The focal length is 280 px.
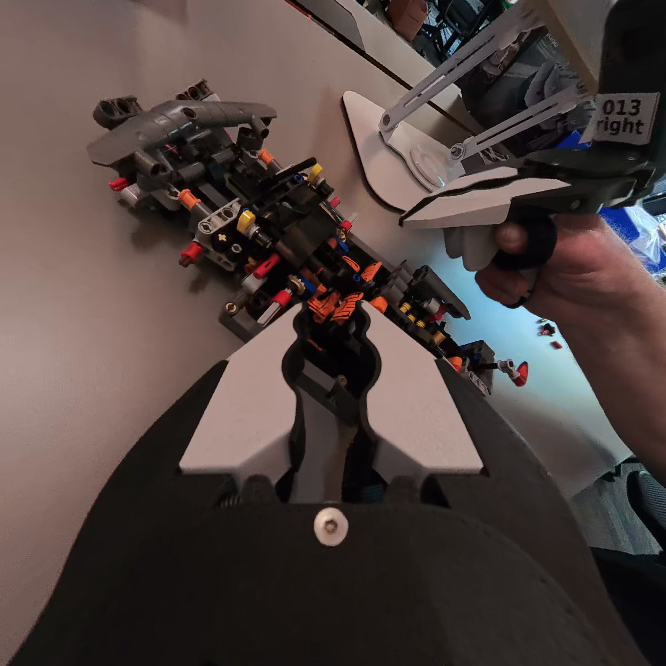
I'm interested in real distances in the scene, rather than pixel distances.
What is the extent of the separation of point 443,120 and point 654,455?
540mm

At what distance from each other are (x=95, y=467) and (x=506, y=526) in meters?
0.14

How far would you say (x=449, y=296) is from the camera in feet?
0.58

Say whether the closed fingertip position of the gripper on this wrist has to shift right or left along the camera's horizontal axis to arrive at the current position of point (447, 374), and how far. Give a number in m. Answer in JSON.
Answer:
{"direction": "right", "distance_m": 0.036}

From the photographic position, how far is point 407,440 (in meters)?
0.07

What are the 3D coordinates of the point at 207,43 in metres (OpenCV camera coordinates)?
(-0.103, -0.238, 0.230)

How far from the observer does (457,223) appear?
185 millimetres

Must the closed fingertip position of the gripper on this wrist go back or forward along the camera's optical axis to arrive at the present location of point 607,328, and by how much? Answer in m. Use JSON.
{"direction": "forward", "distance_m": 0.083}

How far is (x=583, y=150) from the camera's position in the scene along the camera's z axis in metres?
0.21

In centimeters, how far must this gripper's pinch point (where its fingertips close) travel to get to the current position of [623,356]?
26.9

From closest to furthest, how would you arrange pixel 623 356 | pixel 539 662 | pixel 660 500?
pixel 539 662, pixel 623 356, pixel 660 500

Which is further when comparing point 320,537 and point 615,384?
point 615,384

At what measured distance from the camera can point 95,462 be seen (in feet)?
0.35

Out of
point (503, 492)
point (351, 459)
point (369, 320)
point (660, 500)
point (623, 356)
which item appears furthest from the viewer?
point (660, 500)

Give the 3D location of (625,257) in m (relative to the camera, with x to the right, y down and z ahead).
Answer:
(0.209, -0.054, 0.200)

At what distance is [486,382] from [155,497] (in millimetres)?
199

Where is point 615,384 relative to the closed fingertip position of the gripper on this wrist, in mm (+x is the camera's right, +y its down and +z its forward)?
(261, 63, 107)

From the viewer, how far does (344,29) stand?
1.294 ft

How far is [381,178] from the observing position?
0.29m

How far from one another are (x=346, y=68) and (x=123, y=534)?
481 mm

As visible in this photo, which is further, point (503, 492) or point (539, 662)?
point (503, 492)

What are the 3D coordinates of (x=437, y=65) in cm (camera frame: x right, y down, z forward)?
(128.5, -329.3, 343.4)

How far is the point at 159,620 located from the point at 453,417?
0.07 m

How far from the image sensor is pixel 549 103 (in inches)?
12.08

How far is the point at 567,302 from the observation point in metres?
0.24

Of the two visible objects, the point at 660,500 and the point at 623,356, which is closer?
the point at 623,356

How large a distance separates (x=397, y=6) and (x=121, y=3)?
4.46 metres
